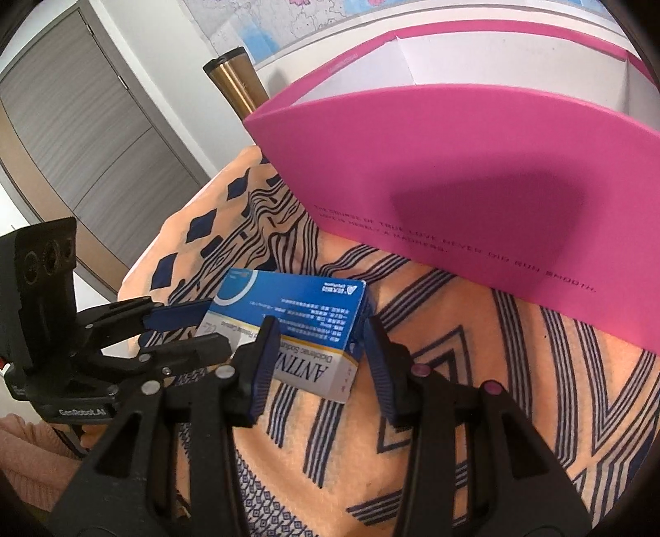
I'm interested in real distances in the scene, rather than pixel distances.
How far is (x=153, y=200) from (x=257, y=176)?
1161 millimetres

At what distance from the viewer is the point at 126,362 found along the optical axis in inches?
3.74

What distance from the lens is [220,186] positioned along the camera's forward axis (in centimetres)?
38.4

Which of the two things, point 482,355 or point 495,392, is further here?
point 482,355

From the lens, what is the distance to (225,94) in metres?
0.363

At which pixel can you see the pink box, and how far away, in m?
(474,182), 0.073 m

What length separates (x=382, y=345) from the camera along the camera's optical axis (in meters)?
0.093

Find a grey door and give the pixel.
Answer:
[82,136]

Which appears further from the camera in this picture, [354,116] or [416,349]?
[416,349]

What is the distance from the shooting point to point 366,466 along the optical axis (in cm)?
8.7

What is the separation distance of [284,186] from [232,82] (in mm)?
257

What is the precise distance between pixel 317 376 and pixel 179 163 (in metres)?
1.414

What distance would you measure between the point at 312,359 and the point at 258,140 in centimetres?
12.8

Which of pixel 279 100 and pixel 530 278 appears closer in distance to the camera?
pixel 530 278

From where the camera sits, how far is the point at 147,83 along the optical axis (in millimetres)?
842

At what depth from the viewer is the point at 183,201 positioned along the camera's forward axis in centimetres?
124.8

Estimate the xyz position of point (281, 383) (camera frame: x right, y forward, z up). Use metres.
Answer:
(-0.022, 0.135, -0.073)

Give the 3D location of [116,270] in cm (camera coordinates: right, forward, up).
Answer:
(-113.5, 108.5, -6.1)

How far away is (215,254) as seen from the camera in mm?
254
